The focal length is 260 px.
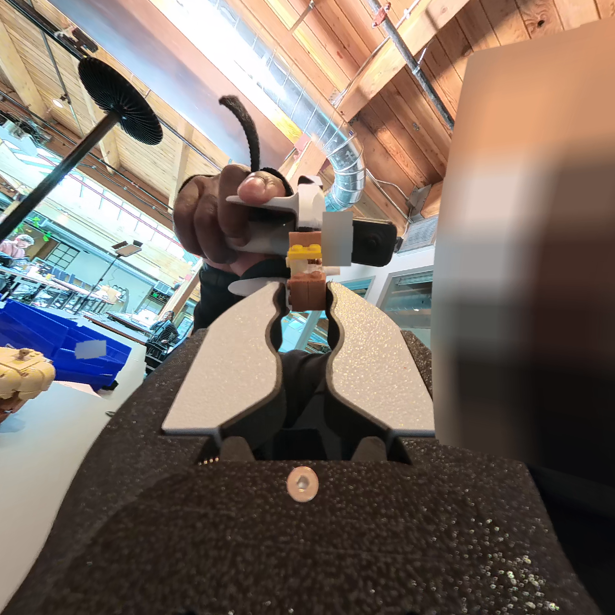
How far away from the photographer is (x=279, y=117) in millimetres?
2164

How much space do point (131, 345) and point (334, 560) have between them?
8.317 feet

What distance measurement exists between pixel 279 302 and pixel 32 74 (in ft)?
22.753

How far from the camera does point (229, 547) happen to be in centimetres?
4.2

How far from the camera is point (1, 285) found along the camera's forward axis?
382.0 cm

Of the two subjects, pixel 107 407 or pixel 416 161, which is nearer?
pixel 107 407

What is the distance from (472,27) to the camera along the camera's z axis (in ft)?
5.389

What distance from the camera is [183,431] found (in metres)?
0.062

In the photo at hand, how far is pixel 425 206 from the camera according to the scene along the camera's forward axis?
2.569m

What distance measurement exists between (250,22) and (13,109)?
235.33 inches

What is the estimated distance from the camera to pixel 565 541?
0.184 m

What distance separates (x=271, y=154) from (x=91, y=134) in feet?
4.533

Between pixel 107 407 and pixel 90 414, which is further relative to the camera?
pixel 107 407

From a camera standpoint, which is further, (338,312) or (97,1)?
(97,1)

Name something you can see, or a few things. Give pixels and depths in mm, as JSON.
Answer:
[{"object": "tan brick model", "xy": [19, 372], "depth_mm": 310}, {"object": "small brick assembly", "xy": [306, 275], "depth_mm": 123}]

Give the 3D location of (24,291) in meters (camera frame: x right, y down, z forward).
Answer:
(-5.064, -0.295, 4.665)

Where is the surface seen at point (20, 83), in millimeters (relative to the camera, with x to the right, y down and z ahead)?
(-4499, -3507, 4066)

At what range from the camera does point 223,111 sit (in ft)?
6.709
